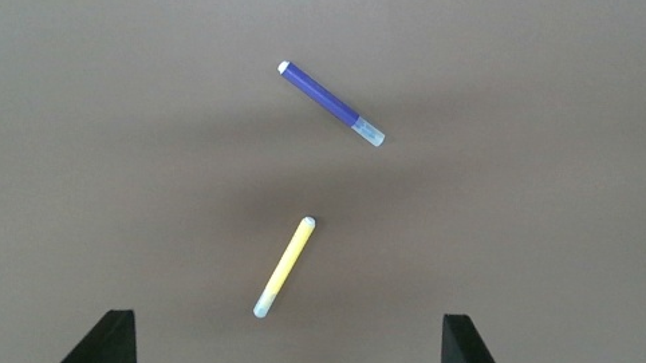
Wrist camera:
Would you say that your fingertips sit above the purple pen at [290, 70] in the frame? no
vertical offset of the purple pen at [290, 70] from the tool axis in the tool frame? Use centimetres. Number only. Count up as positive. 9.0
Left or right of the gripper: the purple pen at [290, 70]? left
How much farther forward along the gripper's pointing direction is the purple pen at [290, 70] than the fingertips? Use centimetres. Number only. 37.6
